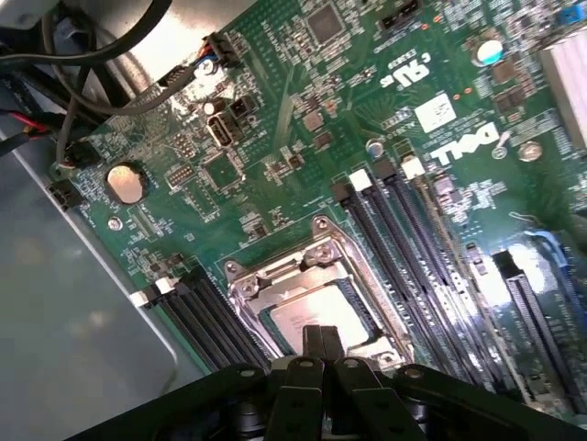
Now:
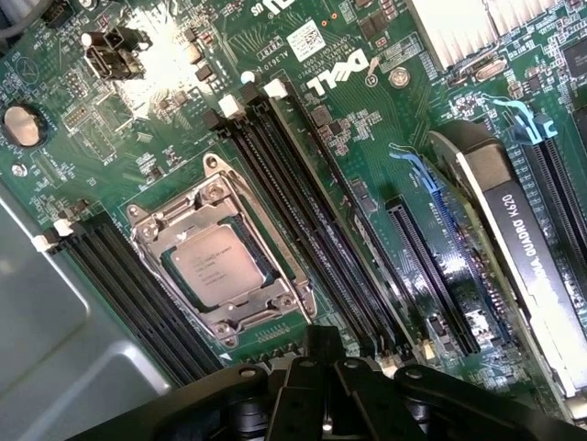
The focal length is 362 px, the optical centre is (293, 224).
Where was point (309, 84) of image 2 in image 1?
[433, 155]
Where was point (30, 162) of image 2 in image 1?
[126, 216]
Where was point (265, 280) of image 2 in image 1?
[367, 338]
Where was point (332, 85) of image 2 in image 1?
[457, 156]
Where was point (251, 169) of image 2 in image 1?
[365, 233]
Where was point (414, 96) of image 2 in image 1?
[542, 168]
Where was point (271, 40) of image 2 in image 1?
[398, 111]
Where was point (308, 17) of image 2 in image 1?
[440, 91]
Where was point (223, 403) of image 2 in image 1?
on the gripper
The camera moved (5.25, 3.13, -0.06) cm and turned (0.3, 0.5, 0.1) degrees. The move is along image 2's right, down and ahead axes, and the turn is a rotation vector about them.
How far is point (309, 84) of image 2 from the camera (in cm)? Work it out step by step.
In image 1: (433, 155)
Lens distortion: small
With the camera's turn undone = (433, 155) rotated by (-0.3, -0.5, -0.1) degrees = (429, 157)
Parallax in x = 429 - 309 = 120 px
Pixels from centre = 429 - 293 = 136 px
Depth = (focal length * move right - pixels from centre * move ahead) / parallax = (362 * 5.25 - 136 * (-0.06)) / 120 = (1900.5 - (-8.16)) / 120 = 1908.66 / 120 = 15.9 cm
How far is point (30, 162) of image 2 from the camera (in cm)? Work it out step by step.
In image 1: (126, 216)
Lens distortion: small
With the camera's turn undone = (126, 216) rotated by (-0.3, -0.5, -0.1) degrees = (122, 218)
Parallax in x = 122 - 30 = 92 px
Pixels from centre = 122 - 293 = -171 px
Depth = (focal length * move right - pixels from centre * move ahead) / parallax = (362 * 5.25 - (-171) * (-0.06)) / 92 = (1900.5 - 10.26) / 92 = 1890.24 / 92 = 20.5 cm
